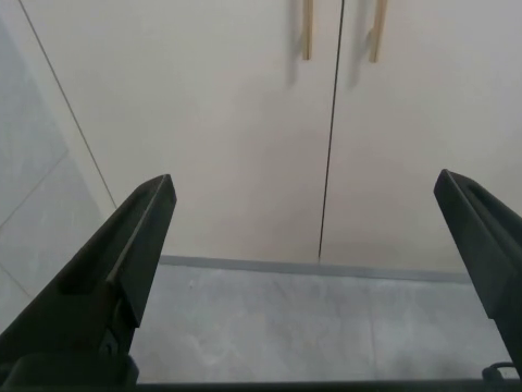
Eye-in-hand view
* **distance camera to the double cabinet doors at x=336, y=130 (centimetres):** 50.9
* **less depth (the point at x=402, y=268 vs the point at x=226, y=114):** point at x=226, y=114
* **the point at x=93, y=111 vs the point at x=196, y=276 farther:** point at x=196, y=276
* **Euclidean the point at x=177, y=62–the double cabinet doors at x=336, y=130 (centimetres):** 23.7
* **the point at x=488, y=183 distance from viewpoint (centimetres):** 53.6
